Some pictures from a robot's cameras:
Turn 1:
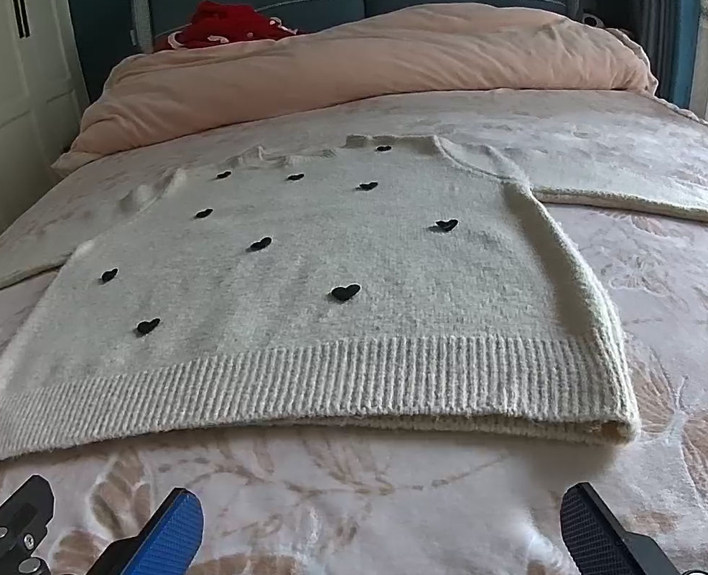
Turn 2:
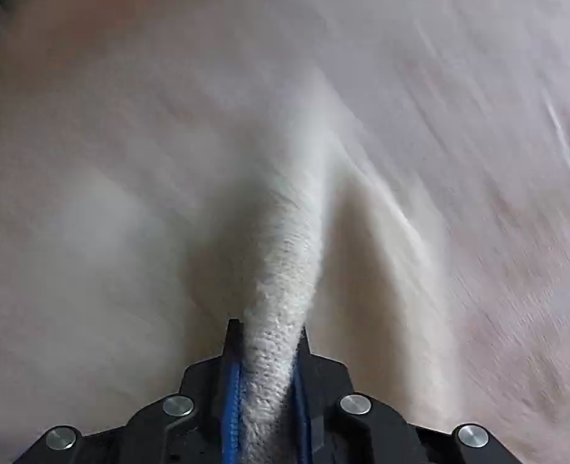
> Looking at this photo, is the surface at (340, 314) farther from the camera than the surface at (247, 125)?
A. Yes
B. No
B
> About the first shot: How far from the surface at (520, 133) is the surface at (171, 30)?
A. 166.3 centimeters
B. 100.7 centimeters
A
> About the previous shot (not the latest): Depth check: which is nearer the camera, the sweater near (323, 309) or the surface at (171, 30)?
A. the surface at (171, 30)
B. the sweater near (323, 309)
B
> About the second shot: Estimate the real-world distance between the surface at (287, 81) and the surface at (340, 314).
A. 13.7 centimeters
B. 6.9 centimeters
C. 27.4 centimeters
C
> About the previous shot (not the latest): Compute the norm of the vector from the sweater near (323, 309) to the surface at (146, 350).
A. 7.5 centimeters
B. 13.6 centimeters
B
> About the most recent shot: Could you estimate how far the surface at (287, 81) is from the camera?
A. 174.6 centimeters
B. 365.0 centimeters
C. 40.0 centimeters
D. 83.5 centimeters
C
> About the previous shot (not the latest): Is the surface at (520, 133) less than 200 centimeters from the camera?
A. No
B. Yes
B
